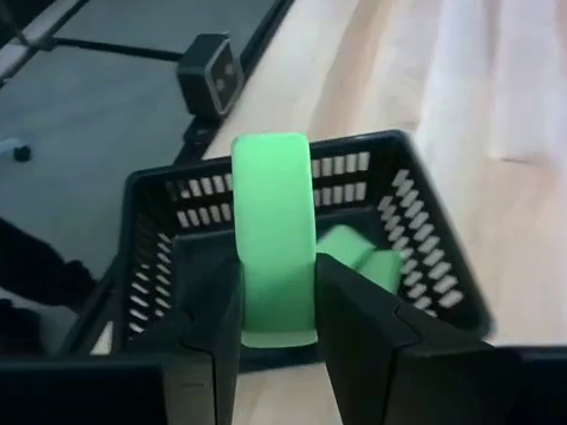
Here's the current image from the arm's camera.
Of point <325, 128> and point <208, 163>, the more distant from the viewpoint is point <325, 128>.
Of point <96, 187> and point <173, 82>, the more distant from the viewpoint is point <173, 82>.
Of point <264, 367> and point <167, 41>, the more distant from the viewpoint is point <167, 41>.
